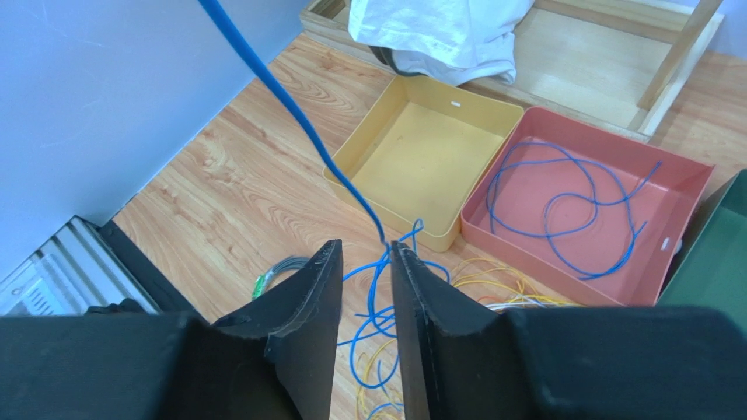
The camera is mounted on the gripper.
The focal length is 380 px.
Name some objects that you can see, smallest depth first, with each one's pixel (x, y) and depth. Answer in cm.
white cloth: [451, 42]; 38.3 cm
green storage bin: [709, 269]; 39.6 cm
yellow cable: [522, 280]; 43.3 cm
pink storage bin: [667, 202]; 43.4 cm
wooden frame: [617, 66]; 52.7 cm
yellow storage bin: [422, 149]; 53.9 cm

